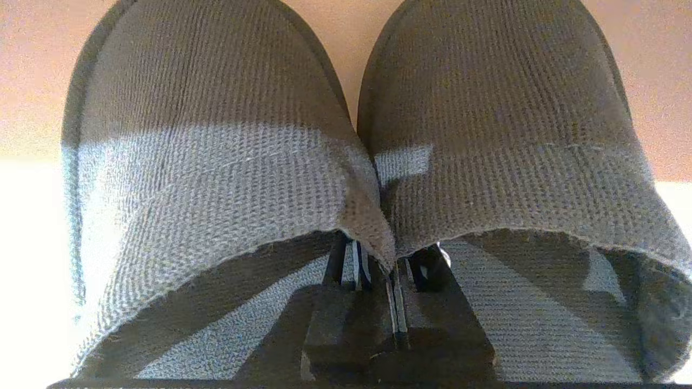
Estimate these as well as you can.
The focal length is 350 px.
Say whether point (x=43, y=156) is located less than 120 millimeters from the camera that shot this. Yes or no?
no
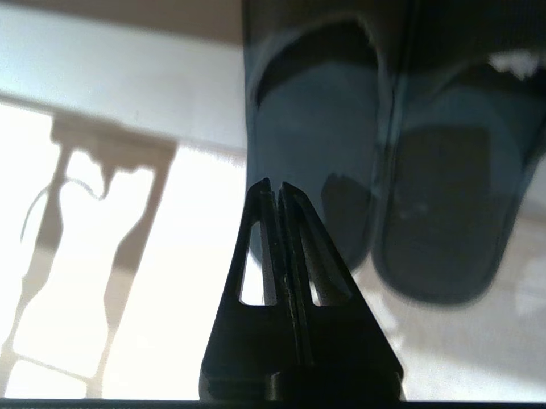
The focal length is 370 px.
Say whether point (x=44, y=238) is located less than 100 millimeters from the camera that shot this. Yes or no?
no
